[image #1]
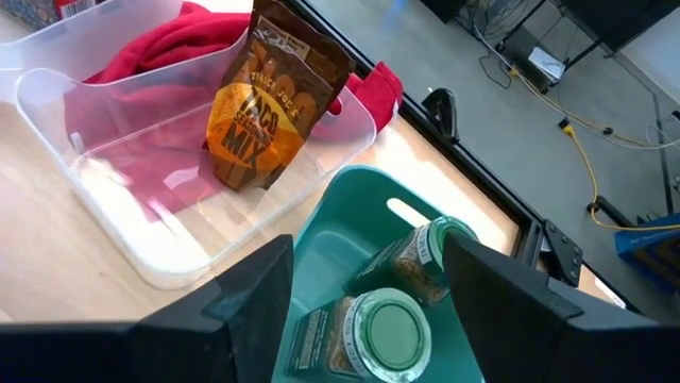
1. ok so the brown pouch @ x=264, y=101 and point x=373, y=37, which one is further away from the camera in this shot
point x=373, y=37
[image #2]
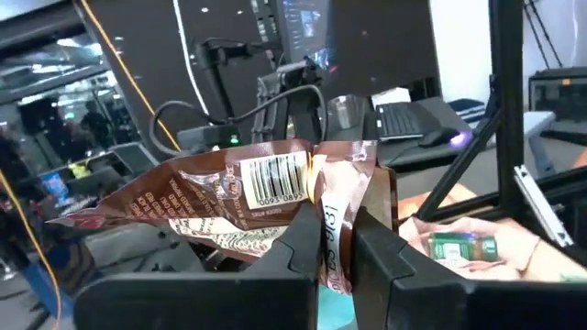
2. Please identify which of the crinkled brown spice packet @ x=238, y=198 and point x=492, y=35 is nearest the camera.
the crinkled brown spice packet @ x=238, y=198
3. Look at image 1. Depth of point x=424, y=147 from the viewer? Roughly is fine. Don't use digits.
forty-two centimetres
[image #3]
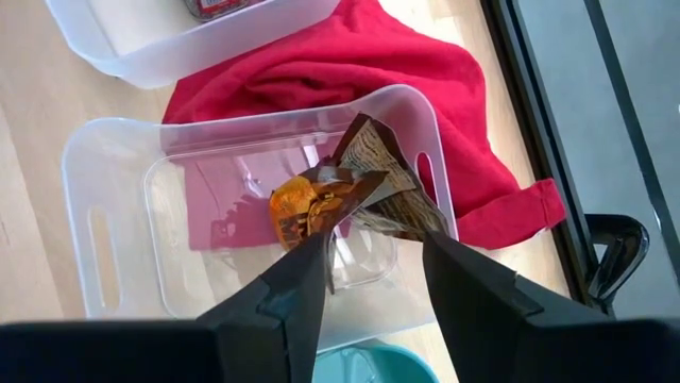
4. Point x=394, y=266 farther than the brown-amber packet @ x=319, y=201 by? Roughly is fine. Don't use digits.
nine centimetres
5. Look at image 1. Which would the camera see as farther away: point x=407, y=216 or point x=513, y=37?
point x=513, y=37
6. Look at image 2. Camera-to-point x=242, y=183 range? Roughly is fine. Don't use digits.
twelve centimetres
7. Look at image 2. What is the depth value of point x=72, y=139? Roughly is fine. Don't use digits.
three hundred twenty-six centimetres
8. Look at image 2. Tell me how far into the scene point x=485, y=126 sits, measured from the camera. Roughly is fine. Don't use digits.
fifty-four centimetres
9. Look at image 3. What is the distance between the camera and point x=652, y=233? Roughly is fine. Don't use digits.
one hundred forty-one centimetres
